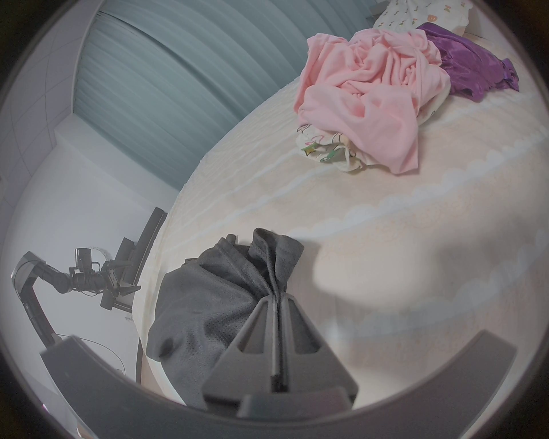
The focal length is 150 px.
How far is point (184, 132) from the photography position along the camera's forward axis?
1.409 m

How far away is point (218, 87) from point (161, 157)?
132.0 cm

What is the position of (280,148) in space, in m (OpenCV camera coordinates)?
(0.013, -0.133, 0.262)

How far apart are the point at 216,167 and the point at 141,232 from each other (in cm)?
217.2

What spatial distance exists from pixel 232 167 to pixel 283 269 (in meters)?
0.377

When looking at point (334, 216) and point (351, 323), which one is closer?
point (351, 323)

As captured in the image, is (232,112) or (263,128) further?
(232,112)

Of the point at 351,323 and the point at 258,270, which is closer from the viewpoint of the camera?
the point at 351,323

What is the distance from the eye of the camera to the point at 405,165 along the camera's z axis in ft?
0.283

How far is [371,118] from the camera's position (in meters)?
0.081

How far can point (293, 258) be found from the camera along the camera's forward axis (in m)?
0.117

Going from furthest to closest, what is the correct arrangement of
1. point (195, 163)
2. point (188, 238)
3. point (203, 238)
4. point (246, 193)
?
point (195, 163), point (188, 238), point (203, 238), point (246, 193)

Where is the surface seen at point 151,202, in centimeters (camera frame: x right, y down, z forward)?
(-190.1, -26.5, 187.5)

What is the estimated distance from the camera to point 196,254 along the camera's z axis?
0.918 feet

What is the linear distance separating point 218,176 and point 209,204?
0.425 feet

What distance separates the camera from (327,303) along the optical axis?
9.4 cm

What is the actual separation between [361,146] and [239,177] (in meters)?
0.273

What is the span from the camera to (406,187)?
0.092m

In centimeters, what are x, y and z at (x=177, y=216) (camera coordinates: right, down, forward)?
(-47.4, -1.8, 64.8)

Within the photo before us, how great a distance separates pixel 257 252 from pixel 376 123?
0.143 meters

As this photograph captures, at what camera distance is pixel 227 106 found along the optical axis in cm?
116.9

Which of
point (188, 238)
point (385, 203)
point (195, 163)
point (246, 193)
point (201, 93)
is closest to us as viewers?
point (385, 203)

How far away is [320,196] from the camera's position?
0.145 meters
